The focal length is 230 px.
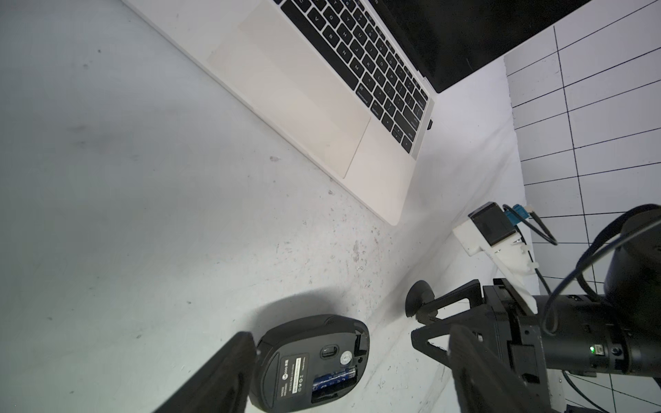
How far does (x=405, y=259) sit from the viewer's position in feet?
0.93

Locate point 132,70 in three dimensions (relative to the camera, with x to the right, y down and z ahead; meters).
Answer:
(-0.128, -0.080, 0.144)

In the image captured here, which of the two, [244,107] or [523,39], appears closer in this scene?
[244,107]

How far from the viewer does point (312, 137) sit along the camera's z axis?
0.22 metres

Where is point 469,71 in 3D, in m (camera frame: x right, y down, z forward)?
(0.180, -0.174, 0.319)

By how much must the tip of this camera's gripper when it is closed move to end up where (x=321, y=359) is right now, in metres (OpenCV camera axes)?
(-0.013, 0.056, 0.077)

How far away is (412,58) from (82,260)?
387 millimetres

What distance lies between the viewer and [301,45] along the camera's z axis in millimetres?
220

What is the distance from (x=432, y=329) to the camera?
0.23 m

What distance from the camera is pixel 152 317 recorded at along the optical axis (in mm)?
140

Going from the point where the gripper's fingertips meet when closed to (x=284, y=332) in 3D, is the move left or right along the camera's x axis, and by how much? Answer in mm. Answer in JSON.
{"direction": "left", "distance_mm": 38}

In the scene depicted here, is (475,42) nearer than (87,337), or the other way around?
(87,337)

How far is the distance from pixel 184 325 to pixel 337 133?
7.62 inches

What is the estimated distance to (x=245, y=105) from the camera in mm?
184

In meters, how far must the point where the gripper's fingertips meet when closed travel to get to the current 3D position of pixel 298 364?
0.09

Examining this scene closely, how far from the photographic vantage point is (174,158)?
0.502 feet

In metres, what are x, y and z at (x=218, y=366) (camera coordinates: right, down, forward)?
(-0.037, 0.046, 0.071)

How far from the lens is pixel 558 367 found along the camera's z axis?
18.5 centimetres

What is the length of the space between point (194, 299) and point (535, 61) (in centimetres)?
79.9

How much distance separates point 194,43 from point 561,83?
72.9 centimetres

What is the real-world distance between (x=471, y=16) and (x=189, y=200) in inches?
13.61

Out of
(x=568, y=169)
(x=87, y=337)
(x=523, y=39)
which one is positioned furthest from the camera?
(x=568, y=169)

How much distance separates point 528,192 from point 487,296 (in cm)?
51.3

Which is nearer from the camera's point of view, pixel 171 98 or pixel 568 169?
pixel 171 98

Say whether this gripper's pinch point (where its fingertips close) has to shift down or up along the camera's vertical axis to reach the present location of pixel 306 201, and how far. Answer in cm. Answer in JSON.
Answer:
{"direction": "up", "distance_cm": 5.4}

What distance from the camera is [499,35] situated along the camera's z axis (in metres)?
0.27

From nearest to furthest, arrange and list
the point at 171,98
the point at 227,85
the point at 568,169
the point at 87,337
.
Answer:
the point at 87,337 → the point at 171,98 → the point at 227,85 → the point at 568,169
